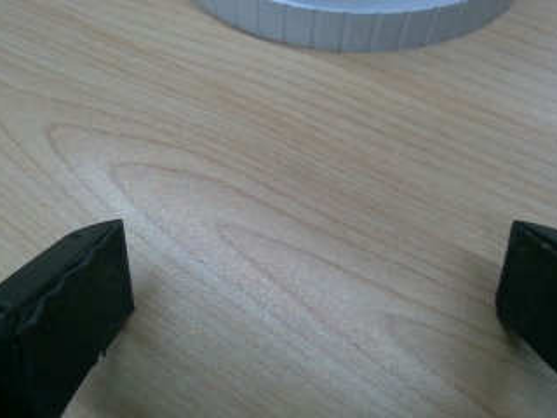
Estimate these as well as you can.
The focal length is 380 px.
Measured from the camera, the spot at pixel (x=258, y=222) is 0.105 meters away.
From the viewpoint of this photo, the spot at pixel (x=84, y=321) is 0.067 meters away.
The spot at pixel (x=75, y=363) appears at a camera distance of 0.065 meters.
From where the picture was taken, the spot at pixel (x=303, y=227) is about 0.104 meters away.
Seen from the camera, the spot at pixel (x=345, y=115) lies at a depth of 0.122 meters.
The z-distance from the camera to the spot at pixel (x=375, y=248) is 0.102 meters.
